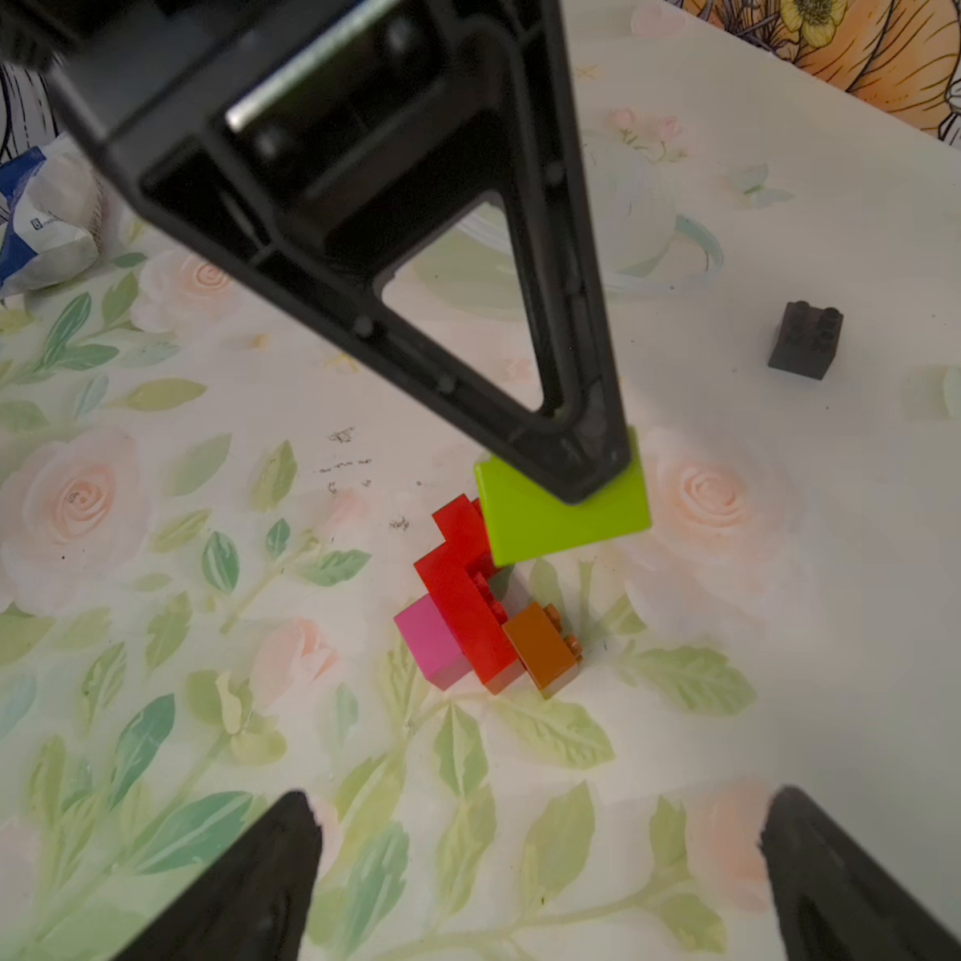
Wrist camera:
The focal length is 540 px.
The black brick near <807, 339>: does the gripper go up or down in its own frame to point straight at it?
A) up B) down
A)
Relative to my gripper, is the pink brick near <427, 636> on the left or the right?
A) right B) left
B)
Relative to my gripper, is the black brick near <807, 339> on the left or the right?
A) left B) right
B)
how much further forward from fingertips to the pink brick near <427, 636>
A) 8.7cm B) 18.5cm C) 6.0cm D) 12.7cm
D)
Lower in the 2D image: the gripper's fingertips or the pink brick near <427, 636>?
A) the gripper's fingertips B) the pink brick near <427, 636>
A)
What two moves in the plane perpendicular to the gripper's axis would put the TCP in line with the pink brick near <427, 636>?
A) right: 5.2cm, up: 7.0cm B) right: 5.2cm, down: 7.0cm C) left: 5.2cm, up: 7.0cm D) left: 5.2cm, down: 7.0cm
D)
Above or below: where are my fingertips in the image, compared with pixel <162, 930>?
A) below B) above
B)
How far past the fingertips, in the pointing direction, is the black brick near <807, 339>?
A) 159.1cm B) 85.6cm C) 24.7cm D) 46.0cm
C)
